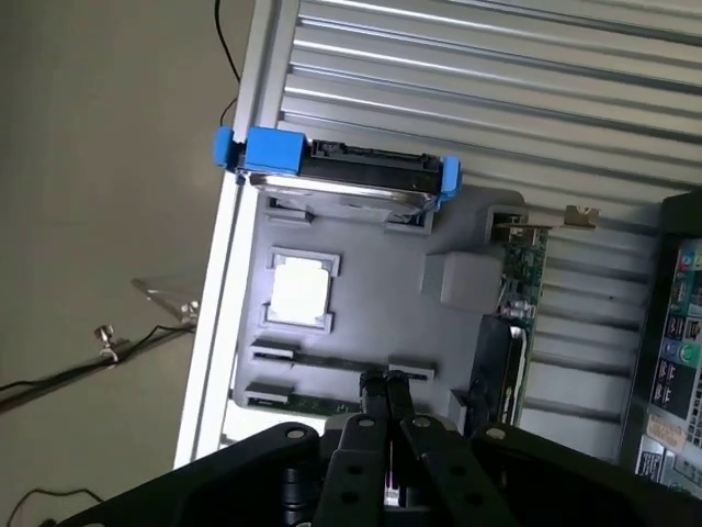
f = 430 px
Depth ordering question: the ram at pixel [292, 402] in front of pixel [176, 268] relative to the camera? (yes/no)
Yes

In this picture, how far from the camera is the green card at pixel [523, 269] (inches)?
11.4 in

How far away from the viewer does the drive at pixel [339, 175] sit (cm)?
20.4 cm

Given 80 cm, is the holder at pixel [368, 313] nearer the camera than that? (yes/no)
Yes

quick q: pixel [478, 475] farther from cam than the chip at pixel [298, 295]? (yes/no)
No

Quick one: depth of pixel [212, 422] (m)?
0.364 m

